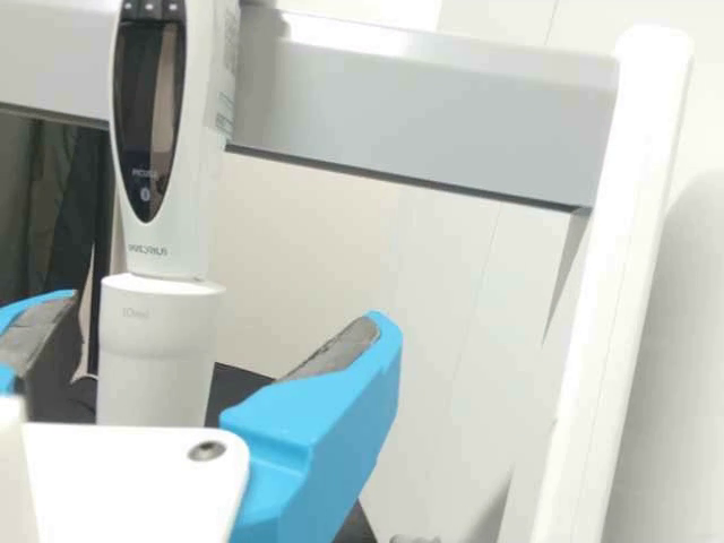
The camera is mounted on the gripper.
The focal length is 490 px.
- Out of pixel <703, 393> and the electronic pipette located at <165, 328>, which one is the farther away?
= pixel <703, 393>
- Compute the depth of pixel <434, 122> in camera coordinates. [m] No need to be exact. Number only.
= 0.16
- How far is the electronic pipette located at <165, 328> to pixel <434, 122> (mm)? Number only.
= 107
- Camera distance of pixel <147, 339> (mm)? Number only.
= 147
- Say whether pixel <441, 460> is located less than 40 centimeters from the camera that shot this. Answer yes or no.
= yes
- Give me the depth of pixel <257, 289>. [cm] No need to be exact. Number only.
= 107
